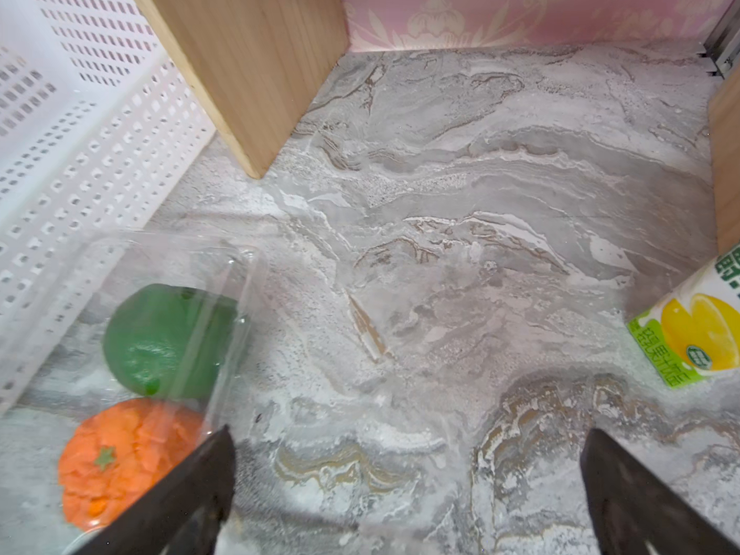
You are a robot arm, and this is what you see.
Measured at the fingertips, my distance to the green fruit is 18 cm.
